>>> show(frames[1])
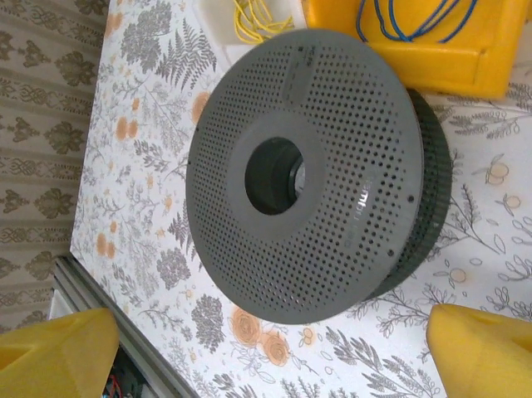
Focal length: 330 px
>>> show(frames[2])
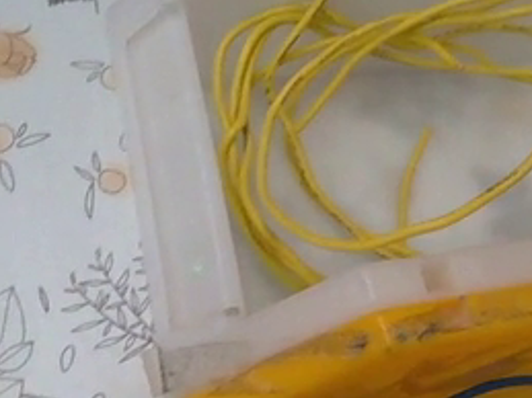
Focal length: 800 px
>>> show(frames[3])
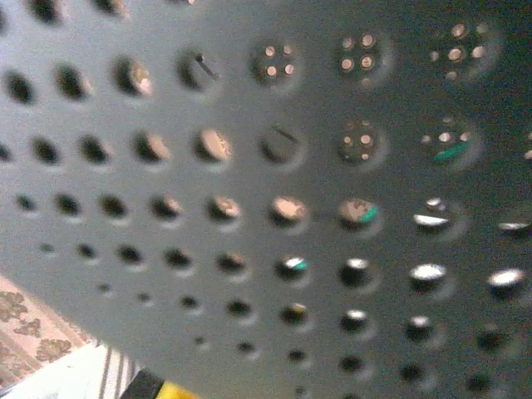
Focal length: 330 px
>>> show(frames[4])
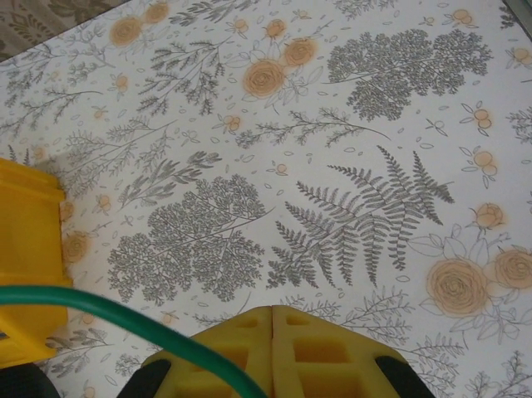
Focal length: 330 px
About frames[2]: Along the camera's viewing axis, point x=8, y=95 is 266 millimeters out.
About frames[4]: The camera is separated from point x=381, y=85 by 279 millimeters.
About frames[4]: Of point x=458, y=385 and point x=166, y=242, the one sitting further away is point x=166, y=242.
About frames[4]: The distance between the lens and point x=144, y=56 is 346 millimeters.
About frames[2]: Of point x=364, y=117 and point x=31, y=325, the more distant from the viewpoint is point x=364, y=117.
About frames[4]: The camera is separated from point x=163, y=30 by 349 millimeters.
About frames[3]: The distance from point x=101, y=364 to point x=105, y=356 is 16 millimeters.
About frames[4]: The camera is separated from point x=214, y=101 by 312 millimeters.
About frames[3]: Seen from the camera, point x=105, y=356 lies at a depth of 603 millimeters.
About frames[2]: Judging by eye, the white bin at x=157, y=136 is 225 millimeters from the camera.
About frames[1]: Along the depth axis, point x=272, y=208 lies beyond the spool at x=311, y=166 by 38 millimeters.
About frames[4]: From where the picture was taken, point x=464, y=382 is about 214 millimeters away.
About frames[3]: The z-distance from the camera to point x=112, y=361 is 587 millimeters.
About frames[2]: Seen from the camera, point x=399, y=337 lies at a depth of 161 millimeters.
